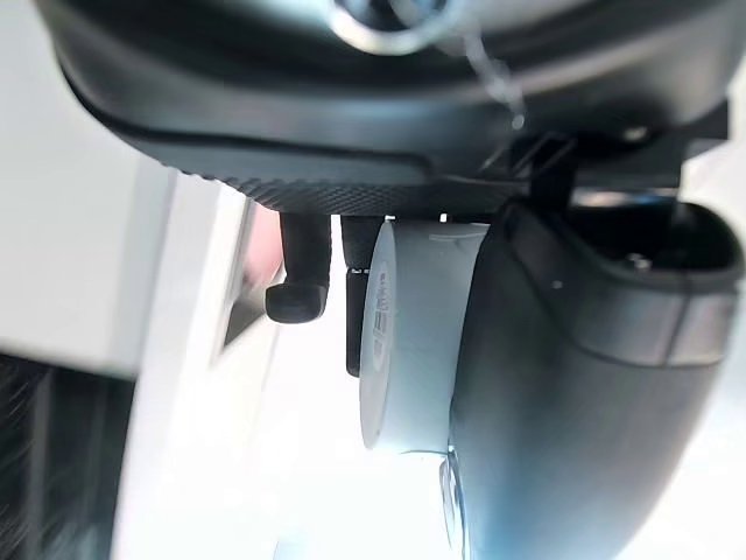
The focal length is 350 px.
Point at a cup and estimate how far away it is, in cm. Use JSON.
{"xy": [409, 338], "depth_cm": 7.6}
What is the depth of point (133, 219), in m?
0.346
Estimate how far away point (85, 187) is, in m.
0.336
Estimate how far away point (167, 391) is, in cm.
36.0
